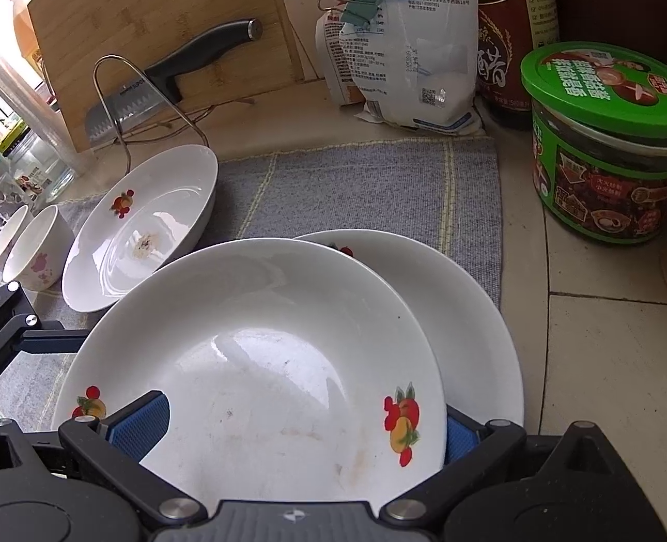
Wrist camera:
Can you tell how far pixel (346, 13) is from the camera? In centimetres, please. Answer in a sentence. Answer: Pixel (346, 13) sits 22.5 centimetres from the camera.
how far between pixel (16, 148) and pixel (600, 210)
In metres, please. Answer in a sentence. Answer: The real-world distance between pixel (16, 148) and pixel (600, 210) is approximately 0.745 metres.
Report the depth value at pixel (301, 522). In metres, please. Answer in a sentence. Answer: The camera sees pixel (301, 522) at a depth of 0.050 metres.
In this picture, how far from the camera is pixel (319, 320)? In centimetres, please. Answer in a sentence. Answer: Pixel (319, 320) lies at roughly 15.4 centimetres from the camera.
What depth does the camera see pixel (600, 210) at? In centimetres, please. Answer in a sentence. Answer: From the viewpoint of this photo, pixel (600, 210) is 16.1 centimetres away.
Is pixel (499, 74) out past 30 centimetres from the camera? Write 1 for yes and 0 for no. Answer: 0
